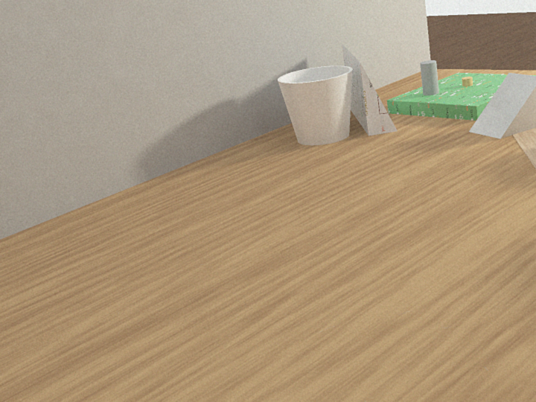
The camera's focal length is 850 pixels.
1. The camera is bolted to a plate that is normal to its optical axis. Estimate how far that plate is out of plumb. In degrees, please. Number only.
18
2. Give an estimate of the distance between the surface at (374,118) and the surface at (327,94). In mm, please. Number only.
69
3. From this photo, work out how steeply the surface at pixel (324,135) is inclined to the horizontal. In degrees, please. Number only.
80
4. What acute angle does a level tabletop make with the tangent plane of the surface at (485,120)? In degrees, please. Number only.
40
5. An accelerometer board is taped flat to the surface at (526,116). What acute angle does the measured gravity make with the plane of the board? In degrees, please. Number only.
0
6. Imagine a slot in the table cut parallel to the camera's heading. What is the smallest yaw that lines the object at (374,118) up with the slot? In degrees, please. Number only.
0
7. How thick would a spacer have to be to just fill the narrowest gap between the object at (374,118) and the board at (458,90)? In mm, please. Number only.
7
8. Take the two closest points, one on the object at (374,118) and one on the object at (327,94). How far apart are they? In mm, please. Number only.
7
